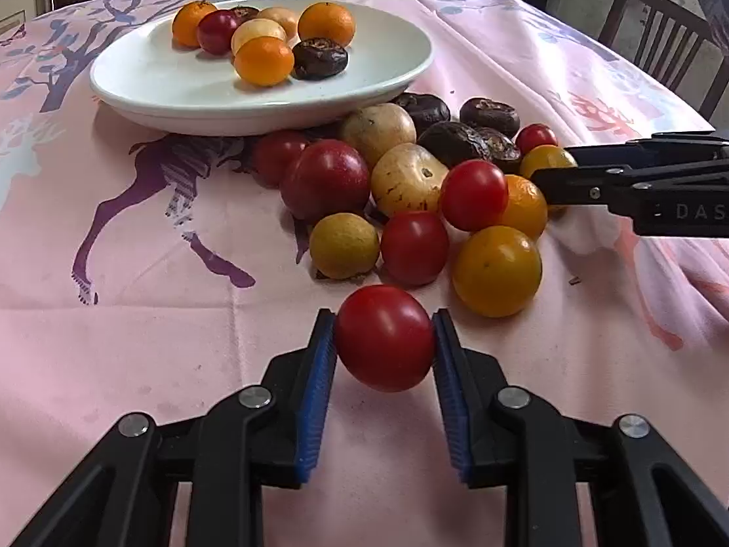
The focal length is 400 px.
Question: What width must the gripper clear to close on the round glossy red tomato at x=415, y=242?
Answer: My estimate is 28 mm.

Question: Compare the white plate at x=164, y=85 with the round glossy red tomato at x=415, y=242: which one is closer to the camera?
Answer: The round glossy red tomato sits closer.

